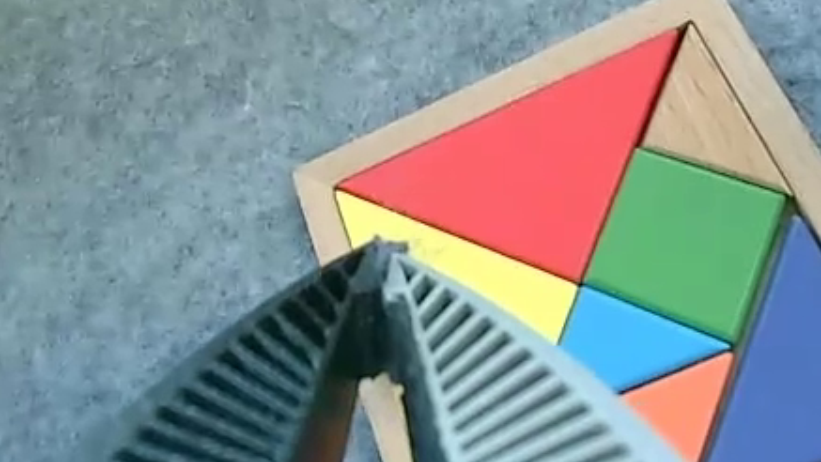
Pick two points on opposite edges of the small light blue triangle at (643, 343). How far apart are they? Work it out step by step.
True span ≈ 1.8 cm
Edges: (625, 389), (655, 316)
Apparent span = √((655 − 625)² + (389 − 316)²) = 79 px
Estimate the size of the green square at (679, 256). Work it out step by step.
True span ≈ 3.6 cm
Edges: (658, 313), (713, 171)
Apparent span = √((713 − 658)² + (313 − 171)²) = 152 px
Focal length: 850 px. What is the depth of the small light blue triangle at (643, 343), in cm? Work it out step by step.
Depth = focal length × true span / apparent span = 850 × 1.8 / 79 = 19.4 cm
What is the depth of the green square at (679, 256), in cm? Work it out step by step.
Depth = focal length × true span / apparent span = 850 × 3.6 / 152 = 20.1 cm
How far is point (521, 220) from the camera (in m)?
0.21
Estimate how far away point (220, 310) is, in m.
0.23
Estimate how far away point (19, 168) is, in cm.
26.9
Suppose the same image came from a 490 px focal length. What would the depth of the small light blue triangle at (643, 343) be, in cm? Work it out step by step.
Depth = focal length × true span / apparent span = 490 × 1.8 / 79 = 11.2 cm
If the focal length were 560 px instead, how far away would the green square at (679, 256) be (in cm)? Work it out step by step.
Depth = focal length × true span / apparent span = 560 × 3.6 / 152 = 13.3 cm
